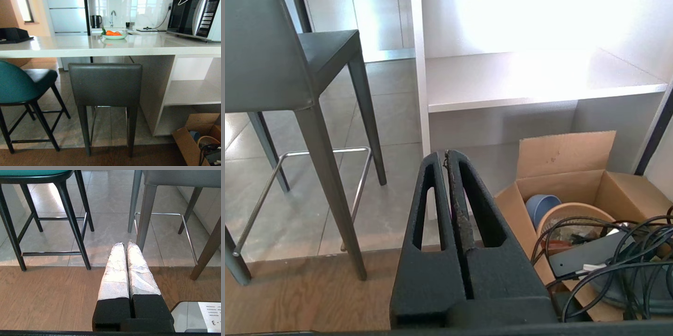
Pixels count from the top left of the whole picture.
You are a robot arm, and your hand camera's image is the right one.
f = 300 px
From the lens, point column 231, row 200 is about 101.3 cm away.
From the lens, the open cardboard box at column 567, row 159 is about 67.6 cm away.
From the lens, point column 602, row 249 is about 53.6 cm away.
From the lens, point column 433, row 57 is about 84.0 cm away.
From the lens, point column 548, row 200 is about 67.6 cm away.
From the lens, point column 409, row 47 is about 221.6 cm away.
